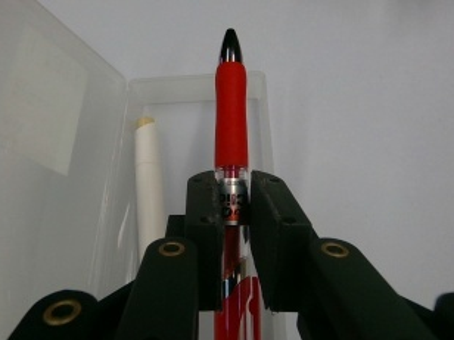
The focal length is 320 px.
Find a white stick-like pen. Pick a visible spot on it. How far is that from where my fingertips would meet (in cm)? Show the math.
Where the fingertips would meet: pixel (232, 198), depth ≈ 11.4 cm
White stick-like pen: pixel (149, 181), depth ≈ 15.6 cm
Forward = object depth − fingertip depth = 15.6 − 11.4 = 4.2 cm
Right of the fingertips ≈ -3.6 cm
Down from the fingertips ≈ -0.5 cm
Straight-line distance = √(forward² + right² + down²) = √(4.2² + (-3.6)² + (-0.5)²) = 5.6 cm
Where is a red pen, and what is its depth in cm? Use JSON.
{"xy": [236, 321], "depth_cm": 8.5}
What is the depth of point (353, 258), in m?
0.067
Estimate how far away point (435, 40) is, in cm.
18.3
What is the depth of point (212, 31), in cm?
20.7
